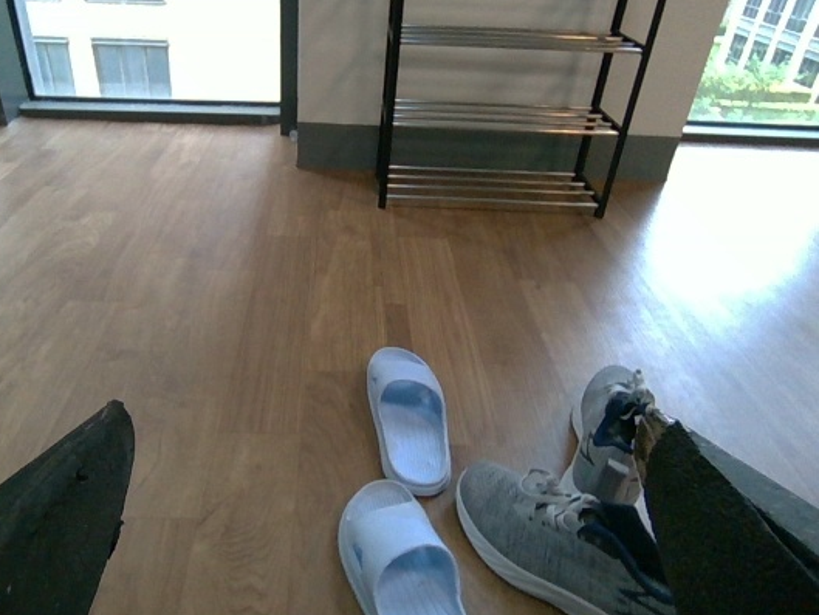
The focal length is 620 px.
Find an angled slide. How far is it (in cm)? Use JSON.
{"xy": [401, 570], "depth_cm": 57.5}
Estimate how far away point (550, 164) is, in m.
1.503
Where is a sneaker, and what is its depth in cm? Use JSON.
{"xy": [576, 552], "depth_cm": 57.2}
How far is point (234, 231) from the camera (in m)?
1.243
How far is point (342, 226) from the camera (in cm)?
125.7
